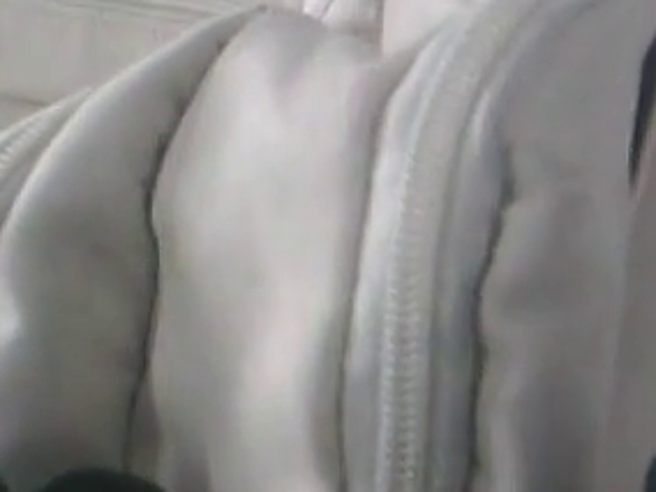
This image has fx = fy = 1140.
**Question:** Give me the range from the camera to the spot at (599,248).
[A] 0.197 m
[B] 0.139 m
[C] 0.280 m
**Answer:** [B]

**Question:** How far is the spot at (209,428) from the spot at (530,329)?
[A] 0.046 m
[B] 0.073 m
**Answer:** [A]

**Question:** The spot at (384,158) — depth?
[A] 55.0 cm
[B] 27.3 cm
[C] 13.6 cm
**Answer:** [C]

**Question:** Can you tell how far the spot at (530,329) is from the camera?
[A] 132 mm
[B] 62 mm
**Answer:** [A]

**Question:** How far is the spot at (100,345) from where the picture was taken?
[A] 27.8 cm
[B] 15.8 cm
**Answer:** [B]

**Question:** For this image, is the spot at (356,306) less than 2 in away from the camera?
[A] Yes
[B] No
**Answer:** [B]

